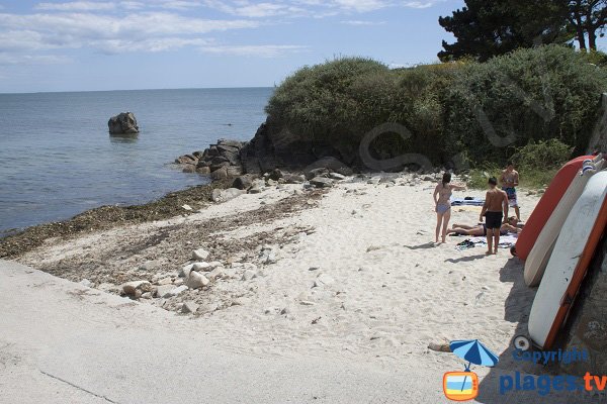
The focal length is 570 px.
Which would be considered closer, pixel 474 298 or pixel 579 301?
pixel 579 301

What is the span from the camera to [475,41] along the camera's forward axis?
32.7 metres

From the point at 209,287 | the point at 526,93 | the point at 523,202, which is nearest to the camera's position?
the point at 209,287

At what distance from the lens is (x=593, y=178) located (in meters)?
6.46

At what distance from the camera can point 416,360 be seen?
666cm

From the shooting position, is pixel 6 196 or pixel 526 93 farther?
pixel 6 196

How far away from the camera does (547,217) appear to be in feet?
28.4

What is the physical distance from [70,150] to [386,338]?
39.6m

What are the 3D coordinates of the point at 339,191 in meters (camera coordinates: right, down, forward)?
(1.16, -0.34, 18.56)

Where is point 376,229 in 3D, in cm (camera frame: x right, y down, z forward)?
(165, 62, 1288)

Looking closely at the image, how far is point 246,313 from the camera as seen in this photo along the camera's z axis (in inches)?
349

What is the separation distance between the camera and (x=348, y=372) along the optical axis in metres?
6.43

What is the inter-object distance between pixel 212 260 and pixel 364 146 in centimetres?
1248

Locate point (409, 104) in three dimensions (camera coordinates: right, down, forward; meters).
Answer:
(4.19, -3.87, 22.73)

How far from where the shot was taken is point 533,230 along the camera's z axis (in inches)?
352

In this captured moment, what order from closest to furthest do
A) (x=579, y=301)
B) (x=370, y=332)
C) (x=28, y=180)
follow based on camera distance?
(x=579, y=301)
(x=370, y=332)
(x=28, y=180)

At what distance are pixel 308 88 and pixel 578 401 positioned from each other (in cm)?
2088

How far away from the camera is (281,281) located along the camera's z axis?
10.1m

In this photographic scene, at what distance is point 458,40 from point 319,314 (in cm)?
2876

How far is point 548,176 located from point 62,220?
15.4 m

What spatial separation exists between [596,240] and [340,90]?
19.7 meters

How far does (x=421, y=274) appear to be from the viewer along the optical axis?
372 inches

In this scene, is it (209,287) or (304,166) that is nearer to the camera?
(209,287)
